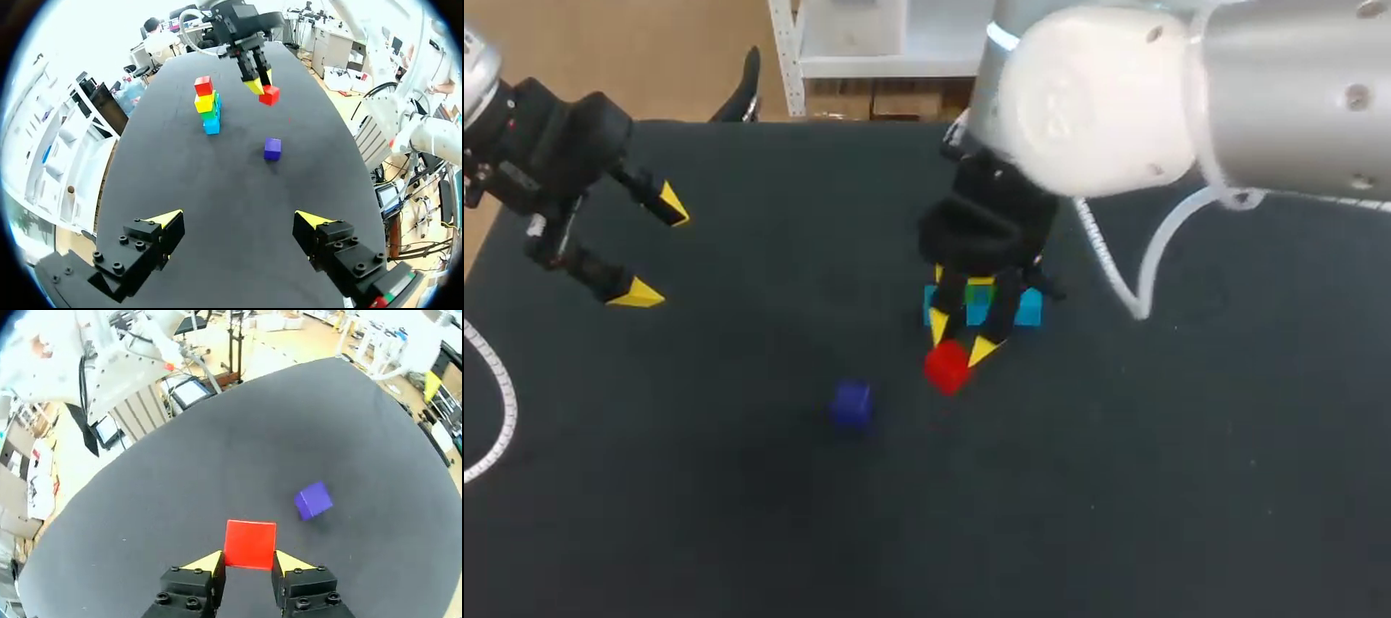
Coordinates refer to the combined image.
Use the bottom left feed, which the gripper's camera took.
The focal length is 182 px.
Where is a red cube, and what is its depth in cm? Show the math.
Position in the image: (249, 542)
Edge pixels: (224, 542), (275, 546)
Size in pixels = √((275 − 224)² + (546 − 542)²) = 51 px
Physical size ≈ 3.3 cm
Distance from the camera = focal length × physical size ÷ size in pixels = 182 × 3.3 ÷ 51 = 11.8 cm
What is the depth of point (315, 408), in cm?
27.5
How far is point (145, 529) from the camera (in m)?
0.19
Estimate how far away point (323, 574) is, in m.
0.07
